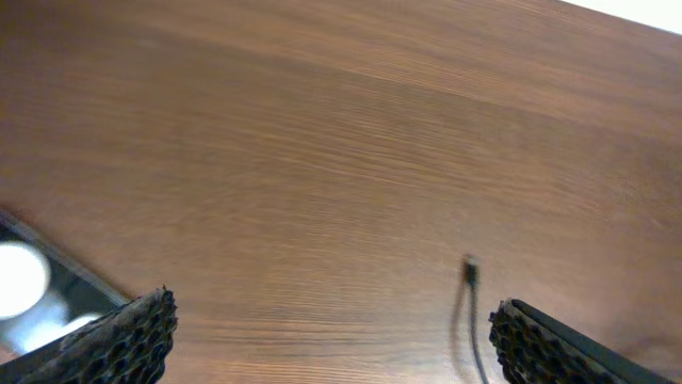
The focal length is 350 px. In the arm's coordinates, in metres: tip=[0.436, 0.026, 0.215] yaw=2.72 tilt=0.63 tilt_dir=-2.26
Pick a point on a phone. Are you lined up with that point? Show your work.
Phone: at (55, 297)
Going straight down, the gripper lands at: (292, 265)
Offset right in the picture ≈ -0.186 m
Offset up in the picture ≈ -0.024 m
Picture right, in the arm's axes = (cos(yaw), sin(yaw)) = (cos(2.72), sin(2.72)) = (-0.912, 0.409)
Picture up, in the arm's axes = (-sin(yaw), cos(yaw)) = (-0.409, -0.912)
Move = offset right · picture right + offset up · picture up = -0.186 · (-0.912, 0.409) + (-0.024) · (-0.409, -0.912) = (0.179, -0.054) m
Goal = tip + move = (0.436, 0.026) + (0.179, -0.054) = (0.615, -0.028) m
Distance to move = √(0.179² + (-0.054)²) = 0.187 m
Lined up (within 0.02 m)? 0.187 ≥ 0.02, so no
